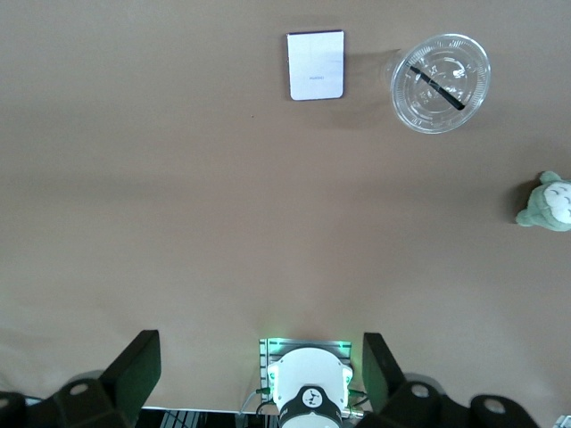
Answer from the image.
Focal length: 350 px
Q: As seen in the photo, which lies farther from the camera: the spot at <419, 193> or the lavender-white phone at <316, 65>? Tell me briefly.
A: Farther: the spot at <419, 193>
Q: As seen in the photo, which lies farther from the camera: the spot at <549, 301> or the spot at <72, 100>? Tell me briefly.
A: Farther: the spot at <549, 301>
Q: As seen in the photo, which lies farther from the camera: the spot at <402, 74> or the spot at <302, 102>? Tell me briefly.
A: Farther: the spot at <302, 102>
Q: the camera and the green plush at <547, 203> less than 30cm apart? True or false?
A: false
Q: Depth of the spot at <121, 35> from the viewer? Tell me briefly.
A: 47.1cm.
